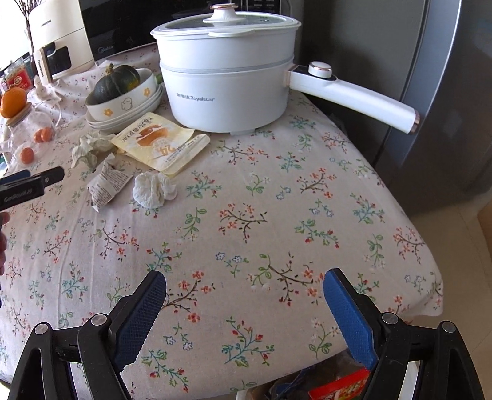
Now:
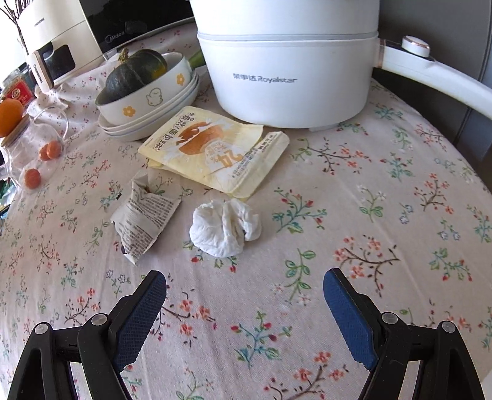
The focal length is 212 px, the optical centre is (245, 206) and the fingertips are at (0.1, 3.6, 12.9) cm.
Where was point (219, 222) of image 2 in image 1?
[149, 185]
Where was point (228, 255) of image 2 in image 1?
[152, 207]
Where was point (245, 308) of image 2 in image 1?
[157, 239]
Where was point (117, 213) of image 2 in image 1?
[92, 181]
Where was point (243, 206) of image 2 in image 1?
[165, 177]
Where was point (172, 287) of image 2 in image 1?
[118, 226]
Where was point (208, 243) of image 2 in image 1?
[141, 197]
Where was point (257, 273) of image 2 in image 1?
[168, 219]
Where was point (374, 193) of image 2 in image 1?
[261, 178]
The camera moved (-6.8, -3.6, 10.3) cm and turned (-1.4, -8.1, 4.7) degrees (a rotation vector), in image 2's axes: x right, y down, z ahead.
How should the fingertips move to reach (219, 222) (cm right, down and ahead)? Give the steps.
In image 1: (149, 185)
Lens distortion: too large to triangulate
Estimated depth ≈ 16.1 cm
Right of the camera = (x - centre x) × depth / focal length = (219 - 245) × 16.1 / 212 = -2.0 cm
Down from the camera = (y - centre y) × depth / focal length = (222 - 206) × 16.1 / 212 = 1.2 cm
Offset = (right, down, depth) - fingertips = (-2.0, 1.2, 16.1) - (0.1, 3.6, 12.9) = (-2.1, -2.4, 3.2) cm
Between the fingers? no
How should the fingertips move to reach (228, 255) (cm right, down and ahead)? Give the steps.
In image 1: (152, 207)
Lens distortion: small
With the camera's turn undone = (152, 207) rotated by (1.4, 8.1, -4.7) degrees = (186, 208)
Disparity in y = 208 - 255 = -47 px
Pixels from centre = 208 - 206 = 2 px
Depth = (focal length × move down - pixels from centre × move ahead) / disparity = (212 × (-3.6) - 2 × 10.3) / (-47) = (-763.2 - 20.6) / (-47) = -783.8 / (-47) = 16.7 cm
Right of the camera = (x - centre x) × depth / focal length = (228 - 245) × 16.7 / 212 = -1.3 cm
Down from the camera = (y - centre y) × depth / focal length = (255 - 206) × 16.7 / 212 = 3.9 cm
Offset = (right, down, depth) - fingertips = (-1.3, 3.9, 16.7) - (0.1, 3.6, 12.9) = (-1.4, 0.3, 3.8) cm
Between the fingers? no
